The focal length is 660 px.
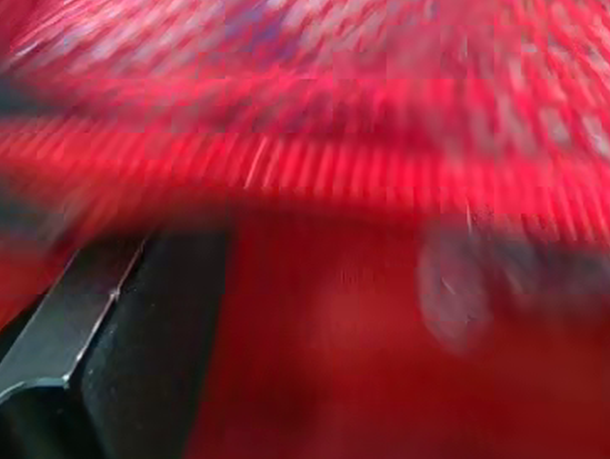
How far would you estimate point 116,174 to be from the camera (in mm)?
64

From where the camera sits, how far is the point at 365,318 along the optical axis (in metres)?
0.10

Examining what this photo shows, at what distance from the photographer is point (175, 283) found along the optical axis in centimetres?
7.7

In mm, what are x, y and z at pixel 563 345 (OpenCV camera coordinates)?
(36, 16, 90)

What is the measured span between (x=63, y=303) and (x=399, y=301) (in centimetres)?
4.6

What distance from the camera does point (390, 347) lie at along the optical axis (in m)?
0.10

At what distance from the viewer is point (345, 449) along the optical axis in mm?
93

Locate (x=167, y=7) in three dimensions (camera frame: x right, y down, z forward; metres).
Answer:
(-0.016, -0.025, 0.075)

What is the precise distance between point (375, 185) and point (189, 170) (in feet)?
0.06

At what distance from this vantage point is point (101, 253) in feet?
0.23

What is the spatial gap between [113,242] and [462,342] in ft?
0.17

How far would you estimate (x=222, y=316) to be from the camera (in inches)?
3.80

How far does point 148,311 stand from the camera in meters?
0.07

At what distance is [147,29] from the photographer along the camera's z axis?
73mm

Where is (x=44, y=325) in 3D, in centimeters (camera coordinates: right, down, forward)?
(-2.4, 0.9, 6.6)

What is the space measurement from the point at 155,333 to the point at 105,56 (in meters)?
0.03
